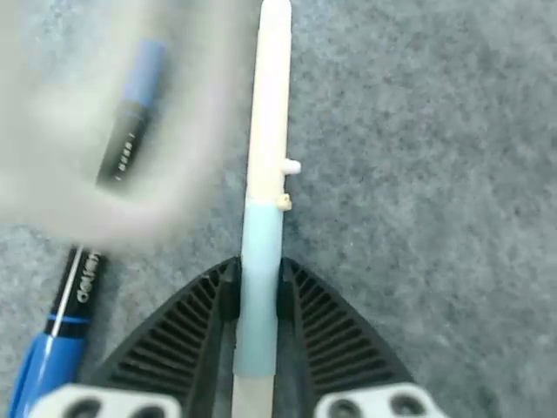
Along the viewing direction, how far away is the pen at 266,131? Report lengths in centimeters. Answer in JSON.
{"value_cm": 14.2}
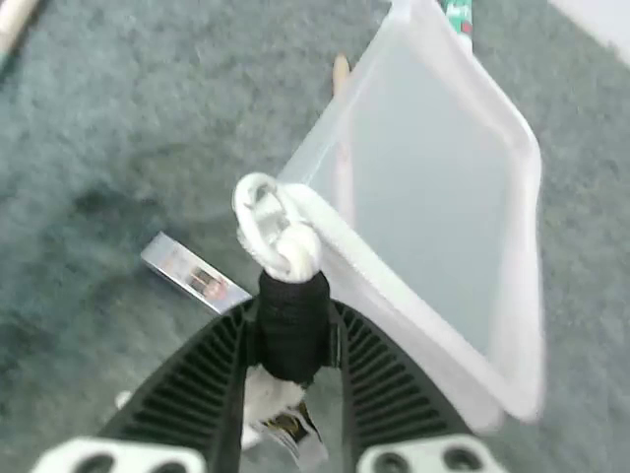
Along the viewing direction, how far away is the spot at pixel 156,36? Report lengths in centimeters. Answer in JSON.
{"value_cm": 26.7}
